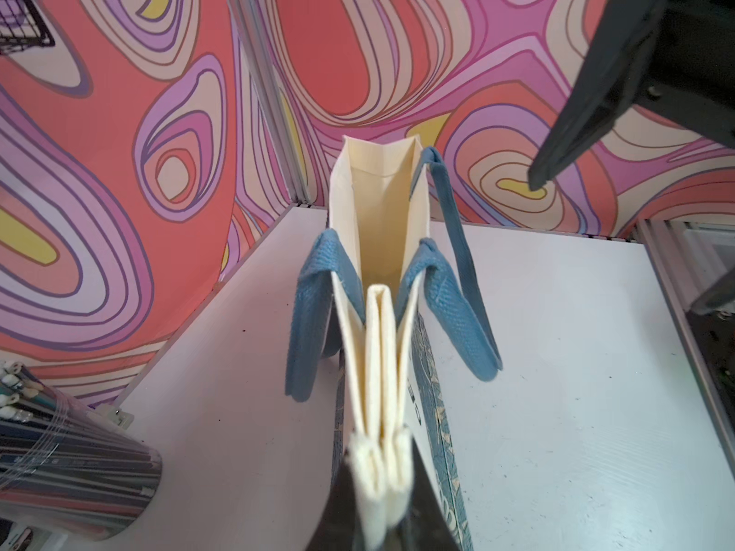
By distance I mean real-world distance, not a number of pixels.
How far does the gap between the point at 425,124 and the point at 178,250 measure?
19.28 inches

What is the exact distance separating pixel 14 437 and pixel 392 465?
323mm

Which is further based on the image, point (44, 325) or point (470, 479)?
point (44, 325)

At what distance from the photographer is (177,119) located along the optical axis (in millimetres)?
502

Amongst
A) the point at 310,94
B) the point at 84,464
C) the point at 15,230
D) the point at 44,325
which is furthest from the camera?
the point at 310,94

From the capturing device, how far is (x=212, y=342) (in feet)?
1.615

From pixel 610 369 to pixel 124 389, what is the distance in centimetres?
67.1

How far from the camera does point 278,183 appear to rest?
735mm

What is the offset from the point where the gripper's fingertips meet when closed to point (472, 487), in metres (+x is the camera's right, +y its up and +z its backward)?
(0.104, -0.154, -0.219)

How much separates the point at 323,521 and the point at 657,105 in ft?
0.766

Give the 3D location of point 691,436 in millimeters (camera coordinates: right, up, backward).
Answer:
(345, -160, -317)

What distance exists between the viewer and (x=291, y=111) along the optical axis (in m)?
0.669

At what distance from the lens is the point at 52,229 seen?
384 mm

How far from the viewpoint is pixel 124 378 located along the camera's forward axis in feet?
1.549

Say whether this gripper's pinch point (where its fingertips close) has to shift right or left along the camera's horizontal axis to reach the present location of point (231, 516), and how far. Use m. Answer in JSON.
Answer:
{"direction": "left", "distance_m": 0.145}

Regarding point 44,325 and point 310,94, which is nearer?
point 44,325

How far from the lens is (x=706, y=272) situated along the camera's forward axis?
0.453 meters

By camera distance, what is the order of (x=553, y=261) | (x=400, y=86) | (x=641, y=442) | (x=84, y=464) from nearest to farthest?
(x=84, y=464)
(x=641, y=442)
(x=553, y=261)
(x=400, y=86)

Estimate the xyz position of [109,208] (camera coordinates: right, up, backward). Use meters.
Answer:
(-0.352, 0.086, -0.435)

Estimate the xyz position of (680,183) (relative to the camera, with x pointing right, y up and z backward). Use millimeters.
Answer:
(533, 147, -501)

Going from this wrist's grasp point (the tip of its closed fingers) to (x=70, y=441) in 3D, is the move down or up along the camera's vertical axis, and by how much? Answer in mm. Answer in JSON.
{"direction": "down", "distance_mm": 85}

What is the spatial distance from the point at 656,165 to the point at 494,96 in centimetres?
29.4

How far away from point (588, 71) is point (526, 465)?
1.105ft

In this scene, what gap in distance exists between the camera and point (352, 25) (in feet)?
1.716

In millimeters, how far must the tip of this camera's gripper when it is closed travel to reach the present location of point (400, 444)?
28

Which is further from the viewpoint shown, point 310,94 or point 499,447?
point 310,94

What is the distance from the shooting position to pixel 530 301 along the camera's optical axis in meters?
0.464
